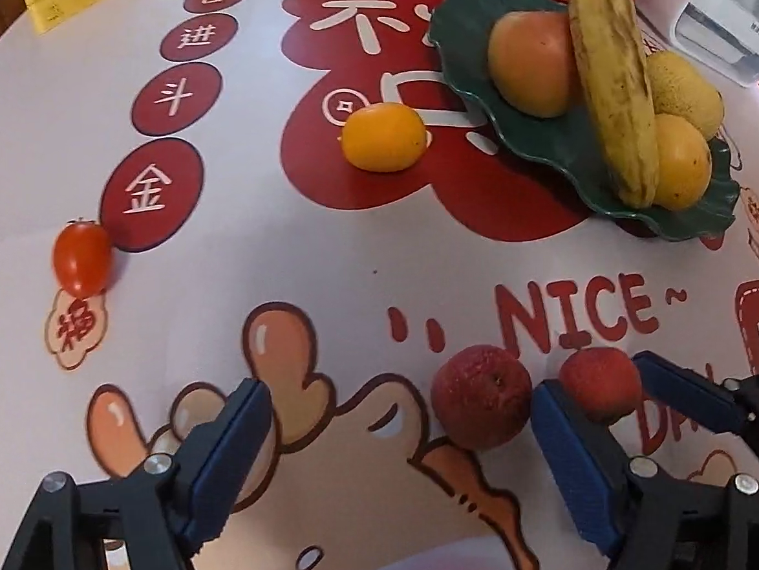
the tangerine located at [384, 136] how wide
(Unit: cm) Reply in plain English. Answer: The estimated width of the tangerine located at [384, 136] is 3.8 centimeters.
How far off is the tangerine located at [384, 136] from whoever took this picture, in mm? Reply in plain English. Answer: Looking through the camera, the tangerine located at [384, 136] is about 153 millimeters away.
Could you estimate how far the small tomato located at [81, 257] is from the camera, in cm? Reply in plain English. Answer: The small tomato located at [81, 257] lies at roughly 11.5 centimeters from the camera.
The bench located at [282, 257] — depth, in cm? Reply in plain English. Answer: From the lens, the bench located at [282, 257] is about 15.1 centimeters away.
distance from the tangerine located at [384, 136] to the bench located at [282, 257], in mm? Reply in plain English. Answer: The vector from the tangerine located at [384, 136] to the bench located at [282, 257] has a length of 63 millimeters.
